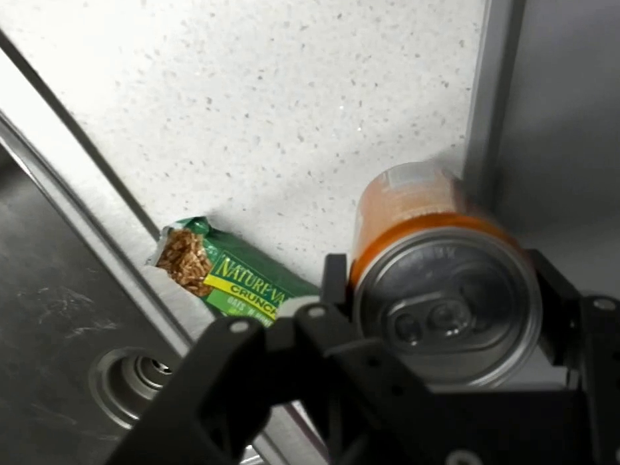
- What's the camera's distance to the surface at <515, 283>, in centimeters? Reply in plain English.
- From the viewpoint of this photo, the surface at <515, 283> is 13.5 cm away.
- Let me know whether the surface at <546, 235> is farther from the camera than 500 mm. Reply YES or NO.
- NO
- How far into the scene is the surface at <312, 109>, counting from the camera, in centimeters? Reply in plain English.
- From the viewpoint of this photo, the surface at <312, 109> is 25.7 cm away.
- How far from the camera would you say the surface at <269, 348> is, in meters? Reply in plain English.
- The camera is separated from the surface at <269, 348> by 0.118 m.
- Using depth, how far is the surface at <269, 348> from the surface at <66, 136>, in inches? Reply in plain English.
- Between the surface at <269, 348> and the surface at <66, 136>, the distance is 8.8 in.
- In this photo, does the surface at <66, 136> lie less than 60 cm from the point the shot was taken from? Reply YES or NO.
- YES
